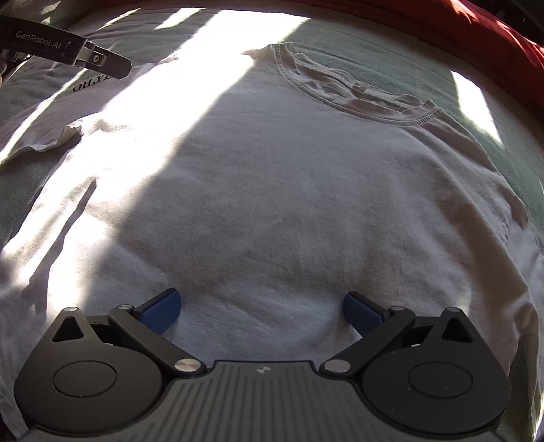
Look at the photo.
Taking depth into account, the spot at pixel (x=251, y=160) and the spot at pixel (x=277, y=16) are 417 mm apart.
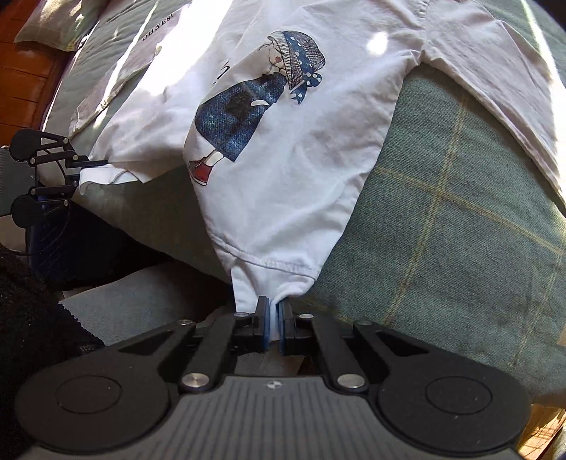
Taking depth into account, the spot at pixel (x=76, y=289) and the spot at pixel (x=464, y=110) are 1189 mm apart.
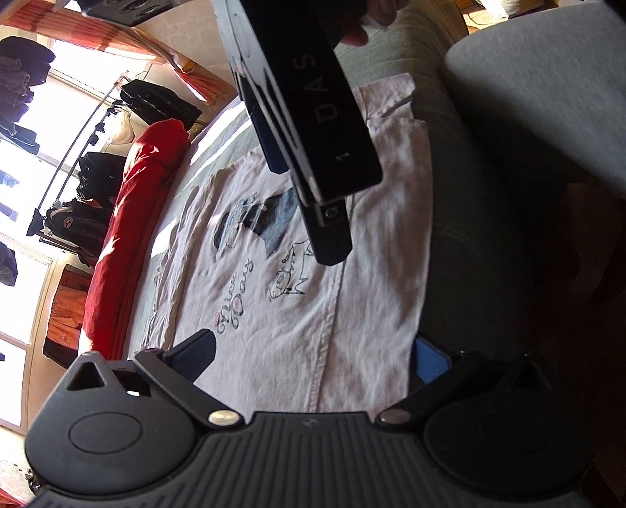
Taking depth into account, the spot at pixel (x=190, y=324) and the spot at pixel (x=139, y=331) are 348 mm apart.
